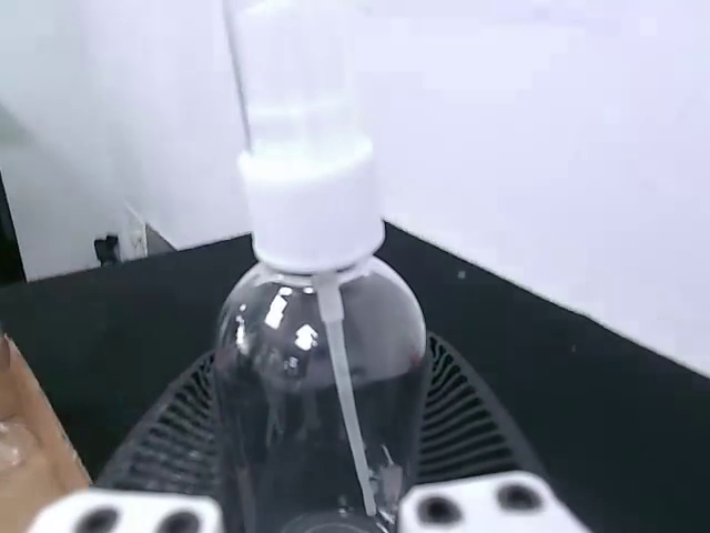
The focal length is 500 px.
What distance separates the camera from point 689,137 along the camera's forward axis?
0.332 m

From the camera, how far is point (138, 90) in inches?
39.60

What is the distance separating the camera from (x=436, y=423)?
0.323 feet

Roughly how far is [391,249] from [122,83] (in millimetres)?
865

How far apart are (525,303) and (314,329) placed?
0.330 m

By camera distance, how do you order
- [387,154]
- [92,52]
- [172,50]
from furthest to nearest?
1. [92,52]
2. [172,50]
3. [387,154]

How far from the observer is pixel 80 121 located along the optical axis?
130.2 centimetres

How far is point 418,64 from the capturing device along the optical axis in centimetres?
48.2

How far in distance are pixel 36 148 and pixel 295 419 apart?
1.596 m

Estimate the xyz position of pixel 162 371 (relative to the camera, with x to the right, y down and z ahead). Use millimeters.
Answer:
(-111, 65, 300)

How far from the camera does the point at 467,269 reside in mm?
430

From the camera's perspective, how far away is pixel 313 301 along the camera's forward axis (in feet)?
0.312

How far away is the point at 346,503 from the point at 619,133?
356 mm

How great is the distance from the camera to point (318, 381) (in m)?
0.096

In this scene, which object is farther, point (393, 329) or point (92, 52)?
point (92, 52)

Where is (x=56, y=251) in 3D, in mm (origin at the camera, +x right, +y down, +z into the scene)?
(-929, -32, 1605)

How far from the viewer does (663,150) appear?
1.138 ft

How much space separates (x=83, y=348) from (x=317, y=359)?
27.2cm

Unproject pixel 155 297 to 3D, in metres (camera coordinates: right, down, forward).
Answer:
(-0.139, 0.026, 0.364)

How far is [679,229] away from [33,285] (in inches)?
18.19

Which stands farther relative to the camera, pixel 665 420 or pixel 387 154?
pixel 387 154

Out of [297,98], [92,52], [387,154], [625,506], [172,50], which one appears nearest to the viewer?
[297,98]

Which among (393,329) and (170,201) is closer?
(393,329)
